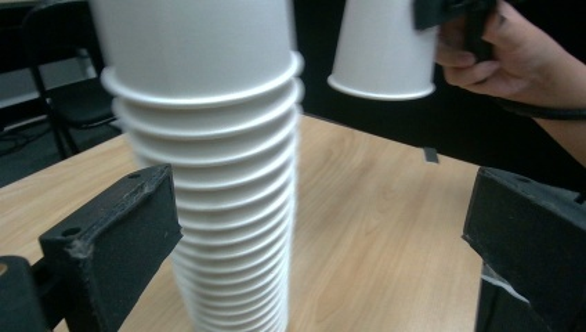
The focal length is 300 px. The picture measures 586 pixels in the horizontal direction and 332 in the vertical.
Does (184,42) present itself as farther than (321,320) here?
No

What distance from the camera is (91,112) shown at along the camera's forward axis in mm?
1046

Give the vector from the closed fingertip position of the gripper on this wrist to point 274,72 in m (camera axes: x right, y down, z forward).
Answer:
(-0.018, -0.047, 0.014)

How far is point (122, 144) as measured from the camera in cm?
53.2

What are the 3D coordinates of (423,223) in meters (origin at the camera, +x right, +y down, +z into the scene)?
(0.169, 0.074, 0.387)

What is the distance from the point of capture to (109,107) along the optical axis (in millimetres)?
1084

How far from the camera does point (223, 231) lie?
0.527 ft

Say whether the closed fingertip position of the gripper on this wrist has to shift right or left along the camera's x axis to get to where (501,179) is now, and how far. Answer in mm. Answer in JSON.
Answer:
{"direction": "right", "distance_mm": 43}

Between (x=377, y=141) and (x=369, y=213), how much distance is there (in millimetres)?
196

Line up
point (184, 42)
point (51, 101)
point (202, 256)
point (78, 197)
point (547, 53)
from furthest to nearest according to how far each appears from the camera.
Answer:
point (51, 101) > point (78, 197) > point (547, 53) > point (202, 256) > point (184, 42)

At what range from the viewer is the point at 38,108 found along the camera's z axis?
1916 millimetres

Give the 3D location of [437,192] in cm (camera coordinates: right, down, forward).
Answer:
(21.1, 3.9, 43.7)

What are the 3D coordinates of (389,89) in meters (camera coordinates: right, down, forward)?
(0.074, -0.059, 0.231)

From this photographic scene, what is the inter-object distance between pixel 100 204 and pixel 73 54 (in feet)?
7.42

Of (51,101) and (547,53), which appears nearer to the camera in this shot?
(547,53)

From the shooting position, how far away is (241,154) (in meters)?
0.14

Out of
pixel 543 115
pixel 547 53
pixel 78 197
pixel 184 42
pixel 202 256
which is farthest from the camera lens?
pixel 78 197

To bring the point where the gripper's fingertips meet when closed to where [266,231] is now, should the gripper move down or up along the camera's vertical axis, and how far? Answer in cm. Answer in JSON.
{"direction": "down", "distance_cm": 3.0}

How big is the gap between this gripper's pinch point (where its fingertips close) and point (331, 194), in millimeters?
322

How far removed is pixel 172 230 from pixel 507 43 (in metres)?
0.31

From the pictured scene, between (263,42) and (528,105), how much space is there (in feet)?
1.08

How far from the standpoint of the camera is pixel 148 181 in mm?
79

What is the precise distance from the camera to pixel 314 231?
372 millimetres

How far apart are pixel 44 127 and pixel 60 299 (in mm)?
2418

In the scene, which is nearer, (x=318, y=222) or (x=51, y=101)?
(x=318, y=222)

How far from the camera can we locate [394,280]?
319mm
